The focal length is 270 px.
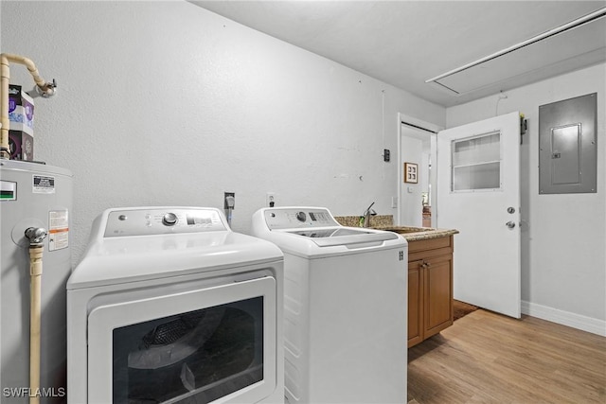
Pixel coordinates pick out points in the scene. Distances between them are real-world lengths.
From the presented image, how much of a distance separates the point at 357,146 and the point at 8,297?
92.0 inches

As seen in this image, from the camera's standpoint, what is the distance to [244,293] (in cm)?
94

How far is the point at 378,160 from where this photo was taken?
8.81 feet

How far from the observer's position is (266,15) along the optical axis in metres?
1.76

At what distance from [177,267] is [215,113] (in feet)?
3.96

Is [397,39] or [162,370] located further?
[397,39]

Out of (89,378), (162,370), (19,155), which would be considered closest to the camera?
(89,378)

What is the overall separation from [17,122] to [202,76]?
933 mm

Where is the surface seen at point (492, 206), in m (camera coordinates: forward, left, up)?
(2.86, -2.00, -0.05)

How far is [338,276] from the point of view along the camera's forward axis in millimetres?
1235

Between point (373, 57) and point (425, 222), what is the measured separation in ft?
16.6

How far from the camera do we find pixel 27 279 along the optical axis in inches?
30.7

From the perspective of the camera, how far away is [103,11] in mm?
1420

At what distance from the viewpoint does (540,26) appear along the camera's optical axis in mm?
1878

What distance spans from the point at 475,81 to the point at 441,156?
864 millimetres

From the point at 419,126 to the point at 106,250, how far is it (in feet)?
10.3

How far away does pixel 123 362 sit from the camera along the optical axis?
31.2 inches

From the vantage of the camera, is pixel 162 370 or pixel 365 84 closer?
pixel 162 370

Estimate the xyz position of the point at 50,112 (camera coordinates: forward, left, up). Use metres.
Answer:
(1.29, 1.20, 0.43)

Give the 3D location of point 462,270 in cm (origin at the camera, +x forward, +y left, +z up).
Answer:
(313, -184, -79)

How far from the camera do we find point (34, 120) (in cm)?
126

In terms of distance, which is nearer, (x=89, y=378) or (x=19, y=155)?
(x=89, y=378)

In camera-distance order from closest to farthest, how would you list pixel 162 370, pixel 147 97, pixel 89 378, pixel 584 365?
pixel 89 378
pixel 162 370
pixel 147 97
pixel 584 365
